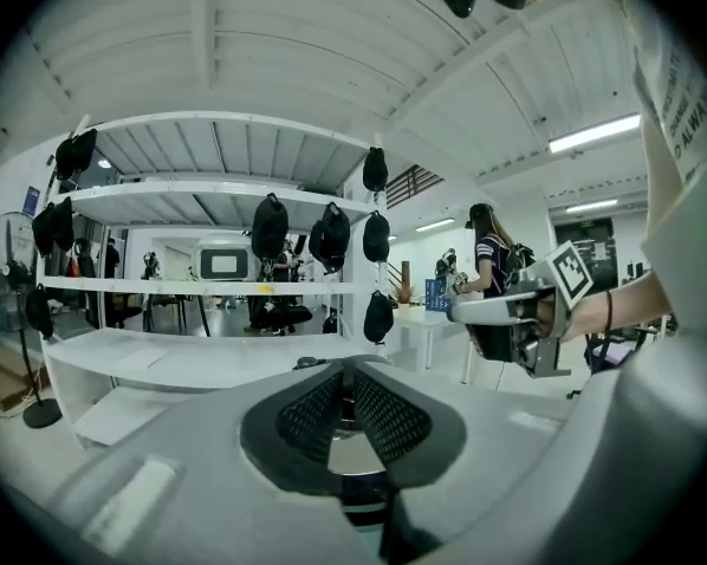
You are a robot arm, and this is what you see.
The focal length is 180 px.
**Question:** Quick check: how far is the spot at column 364, row 262 from the spot at column 414, row 162 in metres? Tell me briefly.
**Answer:** Close to 1.72 metres.

**Question:** Quick check: how far is the spot at column 429, row 222 from the spot at column 433, row 171 in metres? Tell me briefly.
**Answer:** Close to 2.64 metres.

**Question:** Quick check: how far is the spot at column 358, row 316 from the spot at column 360, row 187 in metres? Tell me briefly.
**Answer:** Close to 1.02 metres.

**Question:** please estimate depth for the spot at column 358, row 316
Answer in metres. Tell me briefly.
**Answer:** Approximately 1.35 metres.

**Question:** Depth estimate for the spot at column 429, row 222, please. Answer in metres. Answer in a sentence.
**Answer:** It's roughly 4.64 metres from the lens.

